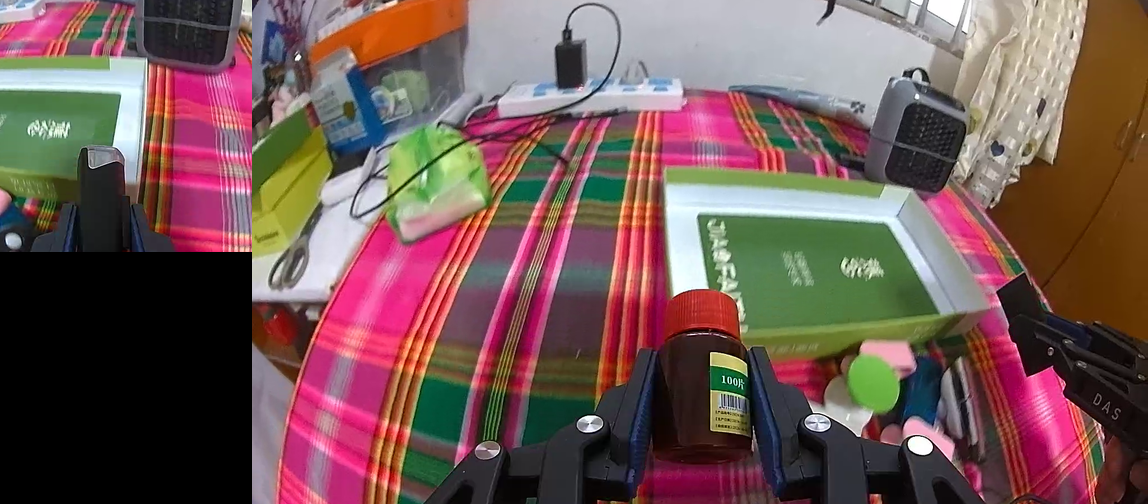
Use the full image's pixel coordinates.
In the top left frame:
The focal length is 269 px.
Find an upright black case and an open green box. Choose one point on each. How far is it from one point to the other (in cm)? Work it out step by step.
Upright black case: pixel (101, 219), depth ≈ 10.6 cm
Open green box: pixel (31, 124), depth ≈ 24.8 cm
Offset in the image plane ≈ 8.1 cm
Depth offset = 24.8 - 10.6 = 14.2 cm
Total distance = sqrt(offset in the image plane^2 + depth offset^2) = sqrt(8.1^2 + 14.2^2) = 16.3 cm
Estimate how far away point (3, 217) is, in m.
0.169
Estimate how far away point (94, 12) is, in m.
0.451
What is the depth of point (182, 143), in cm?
22.2
